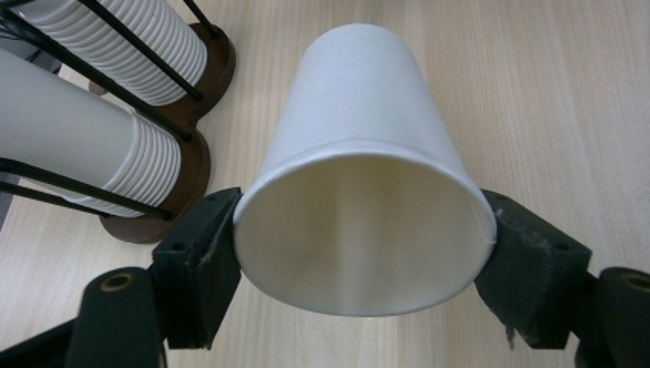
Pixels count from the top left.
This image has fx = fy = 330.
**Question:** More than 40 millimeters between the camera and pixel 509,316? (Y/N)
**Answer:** Y

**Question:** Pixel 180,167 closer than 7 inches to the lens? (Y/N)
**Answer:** N

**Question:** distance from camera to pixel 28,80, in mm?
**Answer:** It's roughly 171 millimeters from the lens.

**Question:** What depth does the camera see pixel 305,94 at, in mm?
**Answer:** That's 87 millimeters.

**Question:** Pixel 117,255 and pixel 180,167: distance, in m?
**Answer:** I get 0.089 meters.

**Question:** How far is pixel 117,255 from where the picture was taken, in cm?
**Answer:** It's 26.4 centimeters away.

